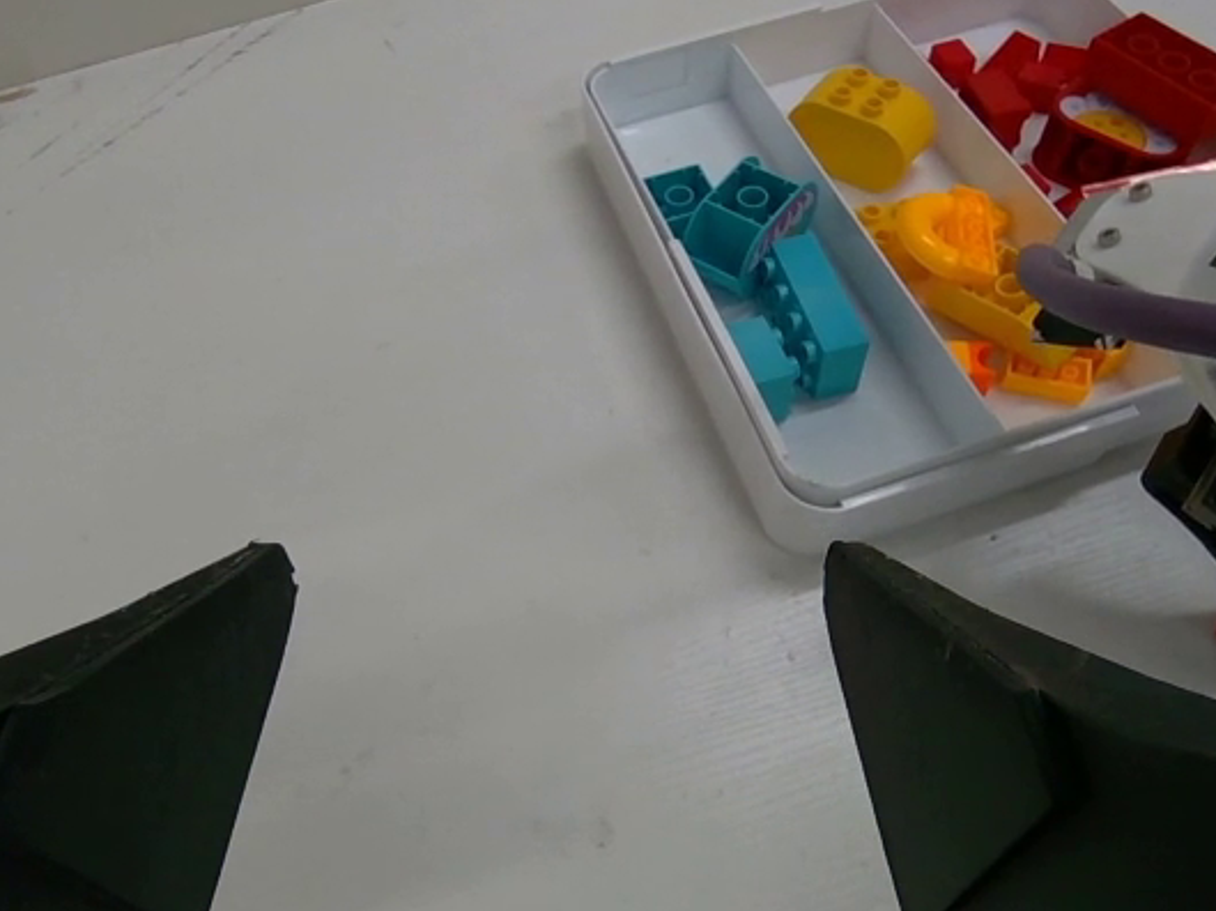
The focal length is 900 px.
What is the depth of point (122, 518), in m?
0.39
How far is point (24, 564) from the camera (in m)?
0.38
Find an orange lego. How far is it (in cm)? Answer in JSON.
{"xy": [1067, 383], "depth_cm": 35.8}
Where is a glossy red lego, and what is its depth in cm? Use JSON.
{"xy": [1143, 65], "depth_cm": 38.9}
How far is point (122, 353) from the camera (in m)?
0.44
